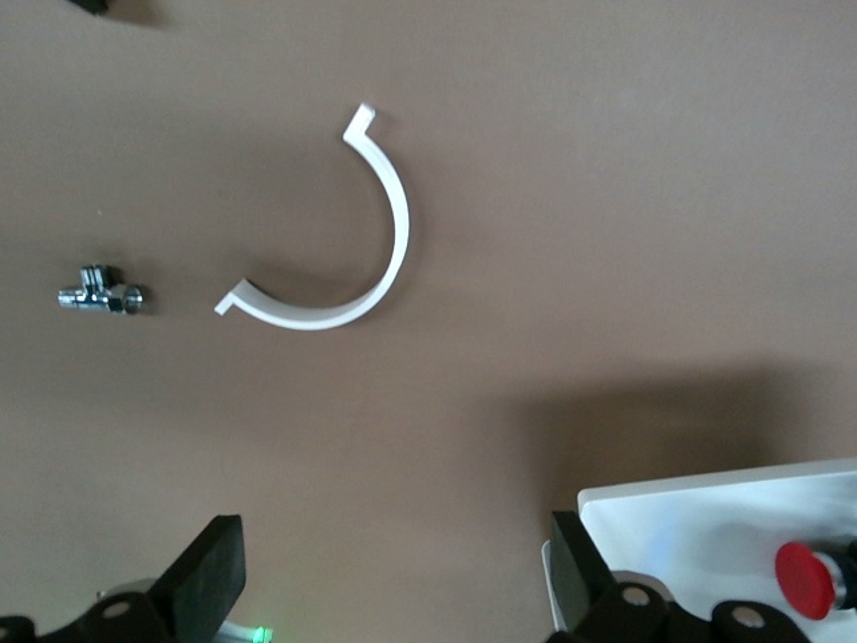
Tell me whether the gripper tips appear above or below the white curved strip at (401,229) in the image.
below
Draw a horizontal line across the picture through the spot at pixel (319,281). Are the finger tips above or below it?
below
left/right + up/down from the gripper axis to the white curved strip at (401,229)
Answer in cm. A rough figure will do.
left: 1, up: 11
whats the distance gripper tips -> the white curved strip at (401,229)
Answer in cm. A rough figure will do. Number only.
25
